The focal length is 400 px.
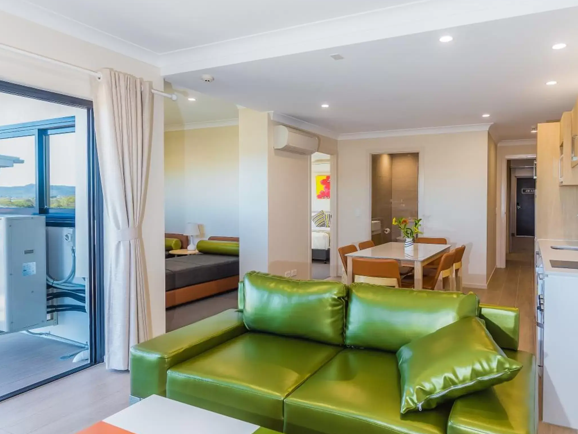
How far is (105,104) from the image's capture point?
3275 mm

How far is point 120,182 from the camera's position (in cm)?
336

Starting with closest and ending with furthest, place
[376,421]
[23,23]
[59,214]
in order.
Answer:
[376,421] < [23,23] < [59,214]

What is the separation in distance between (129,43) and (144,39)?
0.60 ft

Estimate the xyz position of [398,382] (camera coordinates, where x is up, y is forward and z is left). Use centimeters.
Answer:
(-81, 192, -54)

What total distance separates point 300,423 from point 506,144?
7542 mm

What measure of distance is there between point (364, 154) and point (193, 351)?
5.29 meters

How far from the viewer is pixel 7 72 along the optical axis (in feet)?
9.40

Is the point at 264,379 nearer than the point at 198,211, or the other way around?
the point at 264,379

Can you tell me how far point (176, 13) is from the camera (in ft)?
9.50

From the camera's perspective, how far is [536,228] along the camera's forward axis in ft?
15.0

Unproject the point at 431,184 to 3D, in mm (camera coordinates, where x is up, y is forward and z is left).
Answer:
(556, 6417, -2402)

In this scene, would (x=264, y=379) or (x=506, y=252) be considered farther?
(x=506, y=252)

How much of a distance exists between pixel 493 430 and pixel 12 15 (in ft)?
12.0

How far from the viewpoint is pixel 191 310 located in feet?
17.4

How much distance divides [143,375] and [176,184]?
5.73 m

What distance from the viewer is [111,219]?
134 inches

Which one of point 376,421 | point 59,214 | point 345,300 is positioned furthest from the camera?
point 59,214

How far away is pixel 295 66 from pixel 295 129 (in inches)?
91.8

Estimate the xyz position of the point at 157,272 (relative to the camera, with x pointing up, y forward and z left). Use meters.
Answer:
(-0.50, 3.89, 1.19)

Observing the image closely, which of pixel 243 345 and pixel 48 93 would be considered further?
pixel 48 93

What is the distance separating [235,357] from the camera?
7.67 ft

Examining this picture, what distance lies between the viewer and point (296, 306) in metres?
2.53
